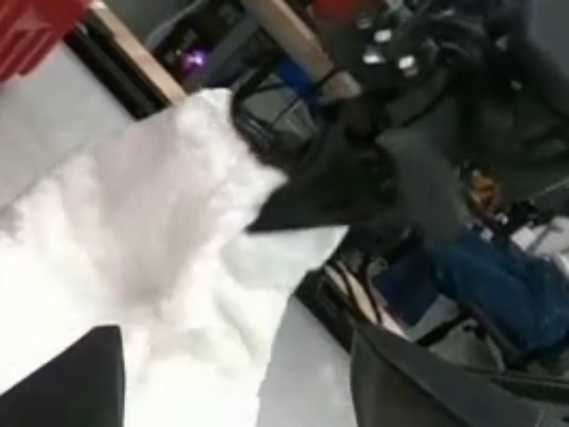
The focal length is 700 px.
Q1. Tell me the distance between the camera and the spot at (387, 65). Report lengths in inches. Round it.
A1. 15 in

Q2. Between the spot at (263, 200) and the spot at (273, 406), which is at greater depth?
A2. the spot at (273, 406)

Q3. how much further back is the spot at (91, 129) compared to the spot at (529, 125)
Report lengths in inches. Round it.
A3. 10 in

Q4. The spot at (245, 174) closer than 10 in to the lens?
A4. no

Q5. What's the as-the-crow-flies distance from the spot at (245, 174) to the spot at (387, 65) in inches? Round it.
A5. 4 in

